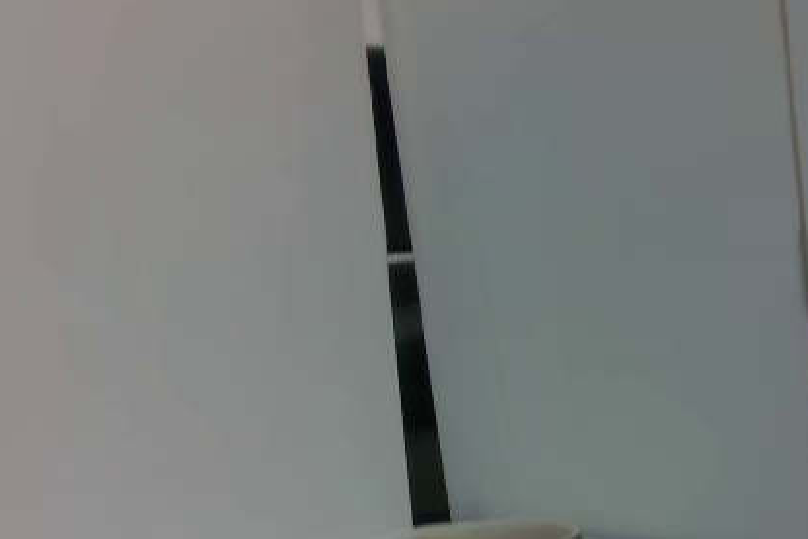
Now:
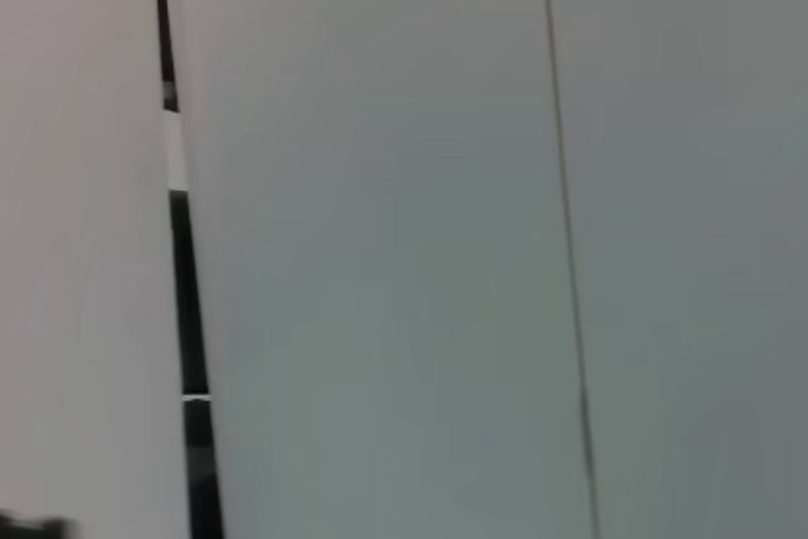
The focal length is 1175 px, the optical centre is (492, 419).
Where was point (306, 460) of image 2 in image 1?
[509, 314]
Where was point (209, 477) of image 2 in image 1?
[416, 338]
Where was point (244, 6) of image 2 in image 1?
out of view
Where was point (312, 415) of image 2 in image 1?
[513, 268]
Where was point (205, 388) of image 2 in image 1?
[408, 245]
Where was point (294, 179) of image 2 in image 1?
[488, 21]
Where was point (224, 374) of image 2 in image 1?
[425, 231]
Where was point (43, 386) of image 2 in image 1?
[255, 248]
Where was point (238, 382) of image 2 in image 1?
[439, 238]
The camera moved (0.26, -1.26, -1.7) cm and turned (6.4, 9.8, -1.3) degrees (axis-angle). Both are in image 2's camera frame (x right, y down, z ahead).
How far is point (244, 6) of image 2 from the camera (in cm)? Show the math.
In image 1: out of view, so can't triangulate
Estimated depth ~ 91.5 cm
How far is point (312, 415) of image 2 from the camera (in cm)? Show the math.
In image 1: (513, 268)
Lens distortion: small
Without the rotation = (513, 268) rotated by (-6.4, -9.8, 1.3) degrees = (313, 398)
Shift in y = 398 - 415 = -17 px
Pixels from centre = 398 - 419 = -21 px
Depth = (focal length * move down - pixels from centre * move ahead) / shift = (1175 * (-1.26) - (-21) * (-1.7)) / (-17) = (-1480.5 - 35.7) / (-17) = -1516.2 / (-17) = 89.2 cm
